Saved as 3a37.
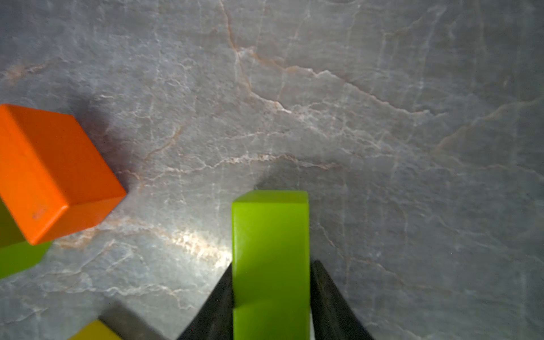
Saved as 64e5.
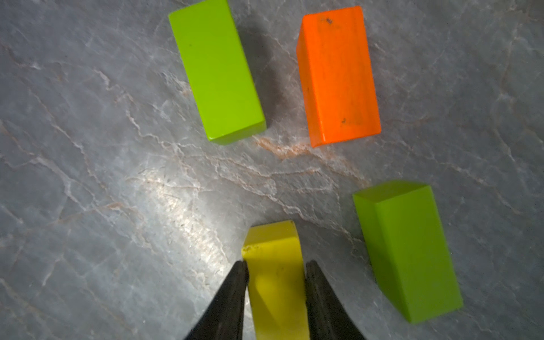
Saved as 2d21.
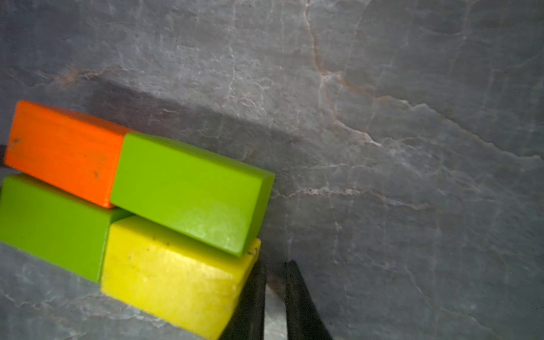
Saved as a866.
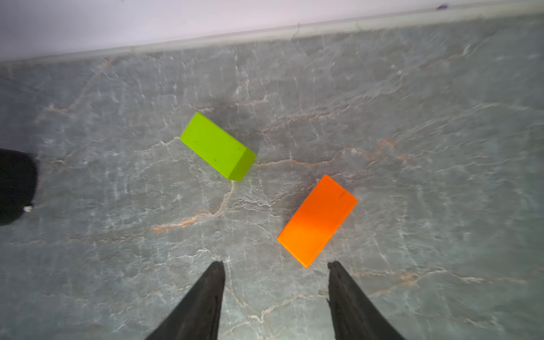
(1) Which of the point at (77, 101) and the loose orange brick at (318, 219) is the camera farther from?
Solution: The point at (77, 101)
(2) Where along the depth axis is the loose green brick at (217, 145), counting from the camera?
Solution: Roughly 6.6in
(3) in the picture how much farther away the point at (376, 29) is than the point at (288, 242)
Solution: Roughly 1.7in
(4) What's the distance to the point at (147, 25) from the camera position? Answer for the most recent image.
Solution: Roughly 8.8in
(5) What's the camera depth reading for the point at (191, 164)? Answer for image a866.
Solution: Roughly 8.0in
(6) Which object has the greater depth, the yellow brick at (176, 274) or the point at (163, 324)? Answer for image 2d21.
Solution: The point at (163, 324)
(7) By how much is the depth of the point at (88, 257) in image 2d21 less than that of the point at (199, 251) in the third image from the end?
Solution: 1.7in
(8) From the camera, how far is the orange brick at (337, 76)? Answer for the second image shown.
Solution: Roughly 3.7in
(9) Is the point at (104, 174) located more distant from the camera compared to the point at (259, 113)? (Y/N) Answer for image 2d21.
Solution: N
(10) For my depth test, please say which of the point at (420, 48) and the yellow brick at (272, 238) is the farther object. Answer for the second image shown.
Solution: The point at (420, 48)
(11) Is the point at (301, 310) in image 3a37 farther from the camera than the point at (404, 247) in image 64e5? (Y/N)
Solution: N
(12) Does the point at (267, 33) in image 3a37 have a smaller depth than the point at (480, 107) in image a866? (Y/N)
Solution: Y
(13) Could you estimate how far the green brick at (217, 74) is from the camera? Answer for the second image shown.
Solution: Roughly 3.6in
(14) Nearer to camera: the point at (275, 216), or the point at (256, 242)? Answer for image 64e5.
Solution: The point at (256, 242)
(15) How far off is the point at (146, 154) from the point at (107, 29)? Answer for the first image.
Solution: Roughly 3.0in
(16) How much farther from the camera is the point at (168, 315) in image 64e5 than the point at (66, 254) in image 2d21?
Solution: 1.6in
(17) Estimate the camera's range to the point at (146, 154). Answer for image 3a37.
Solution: Roughly 4.5in
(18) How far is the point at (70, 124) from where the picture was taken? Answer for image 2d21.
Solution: Roughly 3.2in
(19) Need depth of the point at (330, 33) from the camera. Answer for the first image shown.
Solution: Roughly 3.8in
